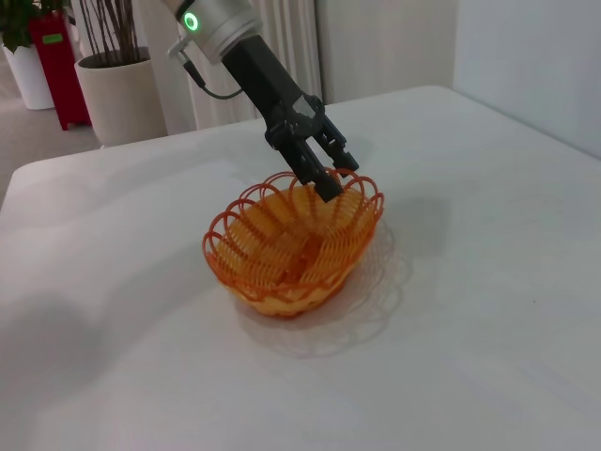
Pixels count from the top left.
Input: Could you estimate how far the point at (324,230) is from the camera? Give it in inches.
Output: 18.8 in
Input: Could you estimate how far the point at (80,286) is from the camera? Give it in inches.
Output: 18.4 in
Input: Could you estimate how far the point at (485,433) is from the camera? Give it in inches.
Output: 12.0 in
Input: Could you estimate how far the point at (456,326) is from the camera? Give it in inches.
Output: 15.0 in
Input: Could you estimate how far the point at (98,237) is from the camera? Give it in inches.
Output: 21.1 in
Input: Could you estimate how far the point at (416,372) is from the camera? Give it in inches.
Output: 13.7 in
